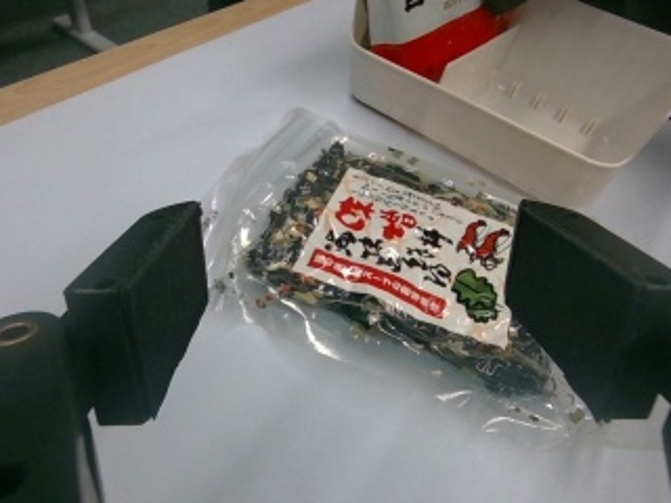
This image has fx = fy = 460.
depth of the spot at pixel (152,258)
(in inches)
3.1 inches

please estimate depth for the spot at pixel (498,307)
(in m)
0.250 metres

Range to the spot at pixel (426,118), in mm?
351 millimetres

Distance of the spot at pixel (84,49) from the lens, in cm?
158.6 centimetres

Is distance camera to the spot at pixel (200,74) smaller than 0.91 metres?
yes

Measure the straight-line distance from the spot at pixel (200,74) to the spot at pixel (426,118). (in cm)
19.6 centimetres

